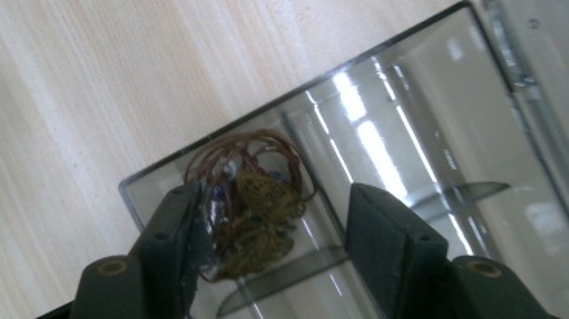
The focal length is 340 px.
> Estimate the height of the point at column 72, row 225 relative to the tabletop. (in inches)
0.0
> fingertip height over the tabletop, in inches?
1.7
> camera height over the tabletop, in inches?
6.1
